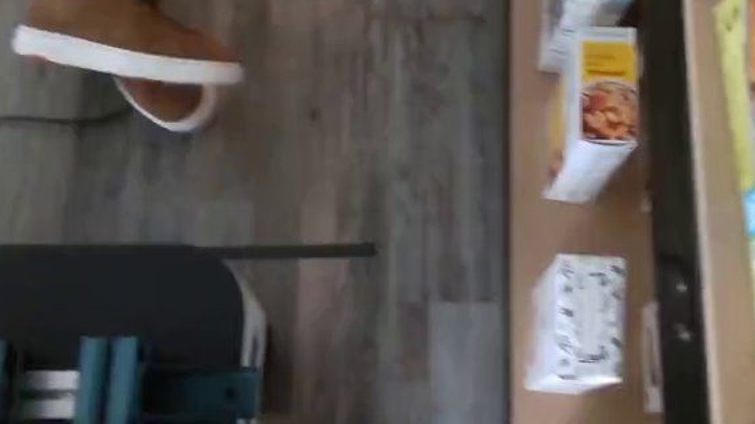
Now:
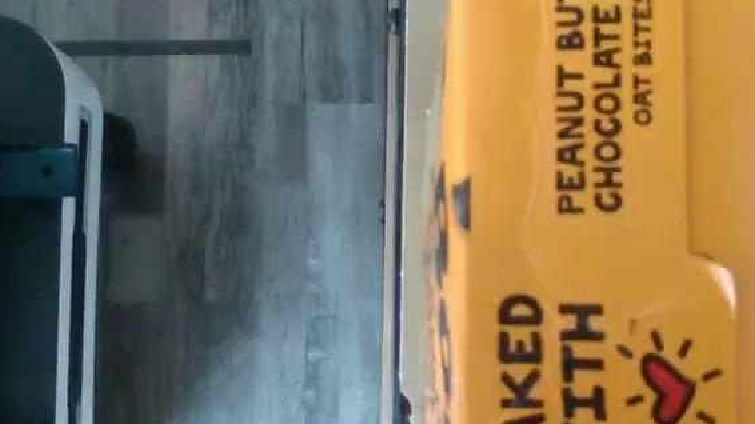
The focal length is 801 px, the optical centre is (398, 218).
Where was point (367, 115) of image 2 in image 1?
[486, 314]
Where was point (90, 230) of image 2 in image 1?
out of view
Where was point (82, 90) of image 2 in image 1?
[255, 312]
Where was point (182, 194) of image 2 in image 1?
[308, 391]
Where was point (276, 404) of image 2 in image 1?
out of view
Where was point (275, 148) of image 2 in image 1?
[398, 347]
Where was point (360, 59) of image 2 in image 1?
[479, 261]
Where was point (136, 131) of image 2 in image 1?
[269, 330]
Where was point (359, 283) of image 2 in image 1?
out of view
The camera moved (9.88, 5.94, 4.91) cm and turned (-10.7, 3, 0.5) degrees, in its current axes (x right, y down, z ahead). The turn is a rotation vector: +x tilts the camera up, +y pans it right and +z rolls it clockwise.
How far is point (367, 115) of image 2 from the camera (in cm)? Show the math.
Match in image 1: (486, 314)
Lens distortion: small
Corrected for the turn = (486, 314) rotated by (10.7, -3, -0.5) degrees = (443, 163)
Parallax in x = 443 - 367 = 76 px
Pixels from centre = 443 - 398 = 45 px
Depth = (focal length * move right - pixels from centre * move ahead) / parallax = (801 * 9.88 - 45 * 4.91) / 76 = (7913.88 - 220.95) / 76 = 7692.93 / 76 = 101.2 cm
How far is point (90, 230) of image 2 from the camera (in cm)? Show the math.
Match in image 1: out of view, so can't triangulate
Depth ≈ 71.9 cm
